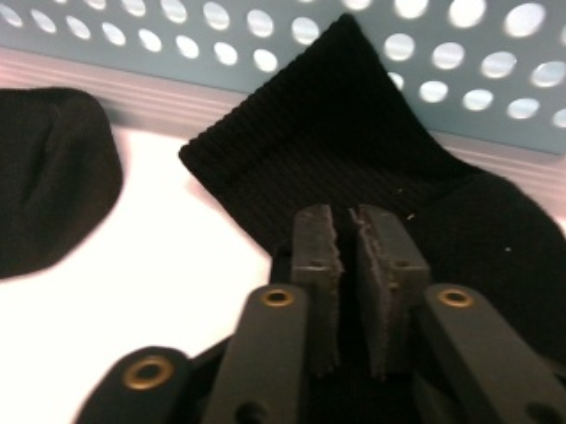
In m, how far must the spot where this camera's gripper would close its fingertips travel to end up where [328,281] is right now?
0.04

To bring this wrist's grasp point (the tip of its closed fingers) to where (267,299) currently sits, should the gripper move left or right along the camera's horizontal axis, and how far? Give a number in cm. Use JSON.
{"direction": "left", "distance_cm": 1.9}

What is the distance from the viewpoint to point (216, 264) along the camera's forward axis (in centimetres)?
12.7

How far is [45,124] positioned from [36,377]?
0.09 metres

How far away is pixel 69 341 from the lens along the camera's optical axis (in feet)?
0.39

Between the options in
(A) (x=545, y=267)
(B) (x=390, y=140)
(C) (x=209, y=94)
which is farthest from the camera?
(C) (x=209, y=94)

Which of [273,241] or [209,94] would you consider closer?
[273,241]

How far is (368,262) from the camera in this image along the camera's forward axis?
8.4 cm

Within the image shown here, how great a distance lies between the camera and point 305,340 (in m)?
0.06

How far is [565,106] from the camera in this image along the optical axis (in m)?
0.12

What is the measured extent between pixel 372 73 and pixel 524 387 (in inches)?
3.32

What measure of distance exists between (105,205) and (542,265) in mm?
137

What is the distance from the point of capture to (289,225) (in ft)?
0.36

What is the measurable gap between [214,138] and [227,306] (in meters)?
0.05

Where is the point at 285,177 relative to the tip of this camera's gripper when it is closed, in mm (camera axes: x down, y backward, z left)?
(-17, -6, 15)

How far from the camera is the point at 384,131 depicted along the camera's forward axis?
0.383 ft

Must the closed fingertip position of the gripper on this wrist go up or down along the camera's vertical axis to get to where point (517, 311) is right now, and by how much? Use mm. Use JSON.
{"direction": "down", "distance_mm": 18}

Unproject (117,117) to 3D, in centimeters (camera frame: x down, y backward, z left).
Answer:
(-3.8, -15.9, 6.6)

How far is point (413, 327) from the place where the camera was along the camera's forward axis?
74 mm

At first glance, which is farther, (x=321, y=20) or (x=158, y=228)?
(x=158, y=228)

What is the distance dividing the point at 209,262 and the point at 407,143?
0.241 ft

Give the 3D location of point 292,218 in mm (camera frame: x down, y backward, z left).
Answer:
(2, -111, -3)

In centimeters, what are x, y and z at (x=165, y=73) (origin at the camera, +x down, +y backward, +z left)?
(-5.7, -16.0, 4.8)

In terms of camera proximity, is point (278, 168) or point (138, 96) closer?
point (278, 168)

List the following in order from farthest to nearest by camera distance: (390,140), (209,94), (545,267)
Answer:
(209,94), (390,140), (545,267)

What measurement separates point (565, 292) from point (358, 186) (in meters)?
0.06

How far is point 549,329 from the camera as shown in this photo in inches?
3.40
